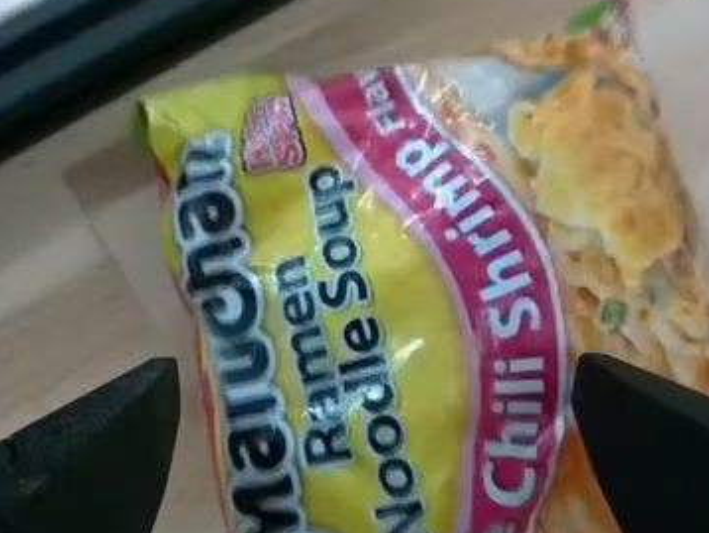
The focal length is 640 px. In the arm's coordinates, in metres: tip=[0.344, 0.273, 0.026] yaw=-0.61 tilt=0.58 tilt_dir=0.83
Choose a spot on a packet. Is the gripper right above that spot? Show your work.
Packet: at (430, 222)
Where the gripper would land: (379, 381)
Gap right in the image ≈ 0.009 m
Gap up in the image ≈ 0.027 m
Image right, in the arm's axes = (cos(yaw), sin(yaw)) = (cos(-0.61), sin(-0.61)) = (0.820, -0.573)
Image up, in the arm's axes = (-sin(yaw), cos(yaw)) = (0.573, 0.820)
Move = gap right × image right + gap up × image up = 0.009 × (0.820, -0.573) + 0.027 × (0.573, 0.820) = (0.023, 0.017) m
Goal = tip + move = (0.344, 0.273) + (0.023, 0.017) = (0.367, 0.290) m
Length of the move = √(0.023² + 0.017²) = 0.029 m
Lined up (within 0.02 m)? 0.029 ≥ 0.02, so no
